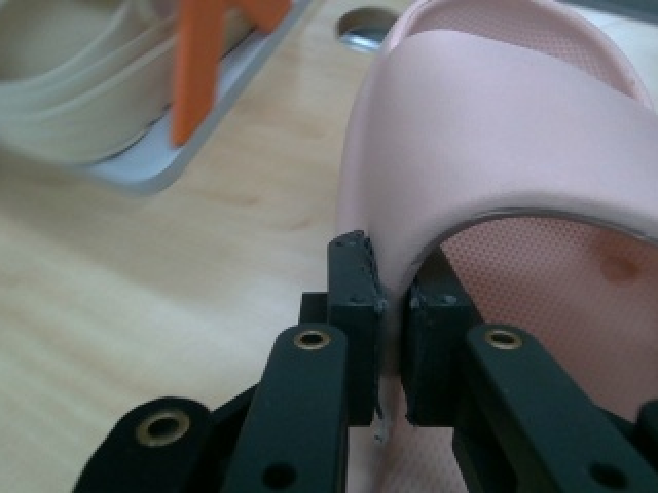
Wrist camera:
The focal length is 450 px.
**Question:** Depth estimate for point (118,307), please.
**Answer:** 0.224 m from the camera.

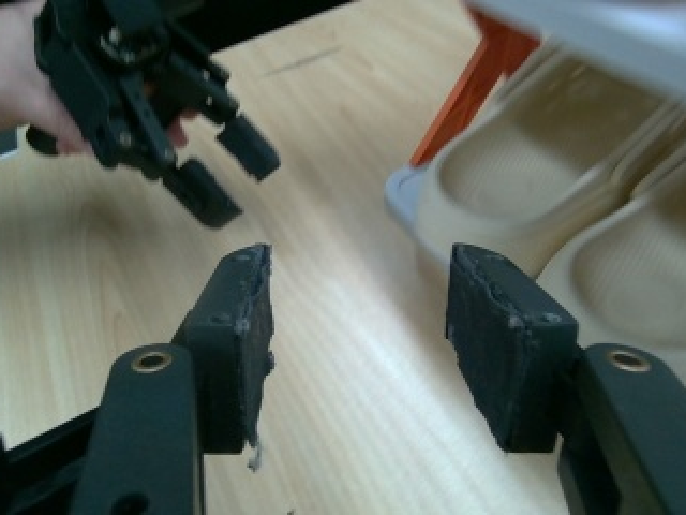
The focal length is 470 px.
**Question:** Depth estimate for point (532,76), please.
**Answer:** 0.266 m from the camera.

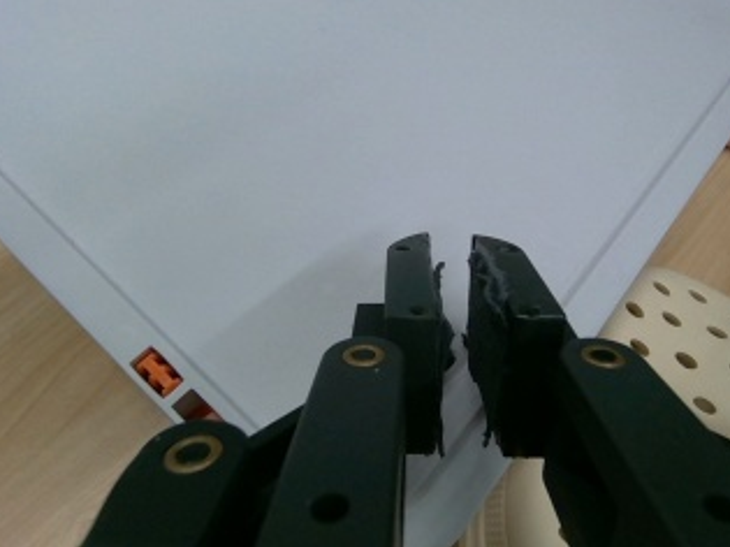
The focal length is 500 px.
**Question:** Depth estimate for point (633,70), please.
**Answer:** 0.187 m from the camera.

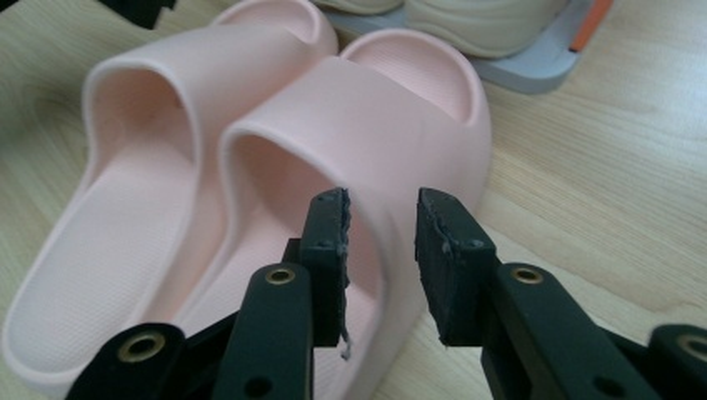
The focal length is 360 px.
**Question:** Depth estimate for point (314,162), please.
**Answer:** 0.124 m from the camera.

